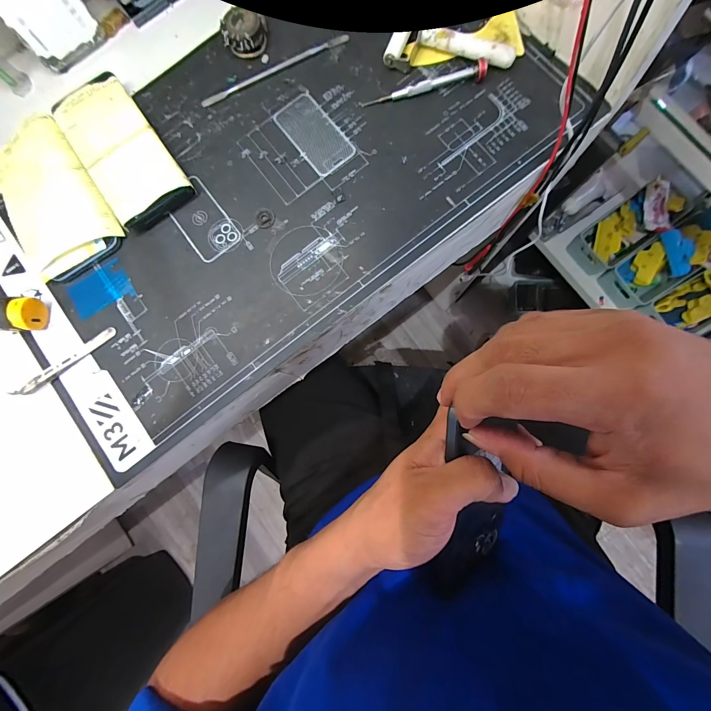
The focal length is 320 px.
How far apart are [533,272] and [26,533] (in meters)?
1.20

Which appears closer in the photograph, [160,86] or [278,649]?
[278,649]

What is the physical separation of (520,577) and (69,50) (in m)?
0.66

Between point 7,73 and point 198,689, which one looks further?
point 7,73

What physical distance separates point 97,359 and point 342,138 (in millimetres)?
328

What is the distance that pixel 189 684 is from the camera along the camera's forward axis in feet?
0.76

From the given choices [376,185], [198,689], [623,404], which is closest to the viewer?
[623,404]

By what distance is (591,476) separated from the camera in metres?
0.14

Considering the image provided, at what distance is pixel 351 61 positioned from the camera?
33.0cm

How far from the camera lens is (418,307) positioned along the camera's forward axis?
1.07 m

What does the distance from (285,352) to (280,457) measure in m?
0.24

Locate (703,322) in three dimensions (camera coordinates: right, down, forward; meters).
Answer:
(0.743, -0.070, 0.680)

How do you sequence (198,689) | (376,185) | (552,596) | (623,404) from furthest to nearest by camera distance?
1. (376,185)
2. (198,689)
3. (552,596)
4. (623,404)

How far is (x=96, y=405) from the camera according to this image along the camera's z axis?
30.6 cm

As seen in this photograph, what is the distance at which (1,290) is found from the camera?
325 millimetres

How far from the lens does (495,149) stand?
31.1 cm

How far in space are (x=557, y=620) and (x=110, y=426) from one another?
1.257 feet

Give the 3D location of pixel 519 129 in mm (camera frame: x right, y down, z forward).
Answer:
(160, -220, 311)

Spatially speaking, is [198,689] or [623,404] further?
[198,689]

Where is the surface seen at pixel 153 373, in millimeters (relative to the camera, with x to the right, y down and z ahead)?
(-196, 18, 309)

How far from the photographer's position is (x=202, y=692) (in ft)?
0.75

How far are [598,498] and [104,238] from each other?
17.18 inches

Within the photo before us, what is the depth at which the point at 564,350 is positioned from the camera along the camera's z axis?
0.14m
